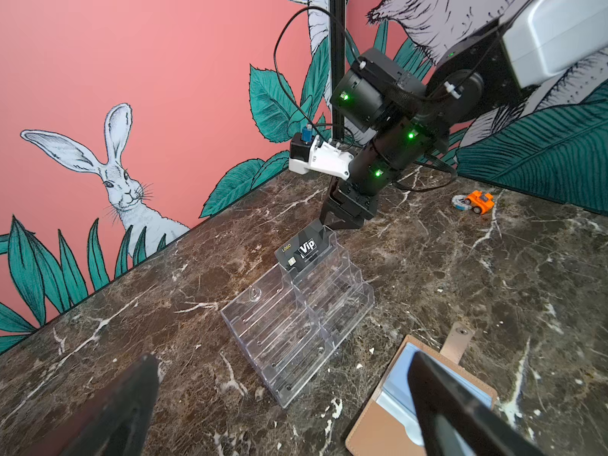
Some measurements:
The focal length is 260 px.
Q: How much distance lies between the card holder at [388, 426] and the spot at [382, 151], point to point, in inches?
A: 12
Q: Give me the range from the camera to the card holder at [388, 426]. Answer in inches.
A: 12
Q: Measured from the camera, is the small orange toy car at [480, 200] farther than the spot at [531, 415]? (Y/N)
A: Y.
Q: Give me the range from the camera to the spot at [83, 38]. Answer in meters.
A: 0.37
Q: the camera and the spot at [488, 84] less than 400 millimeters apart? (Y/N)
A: Y.
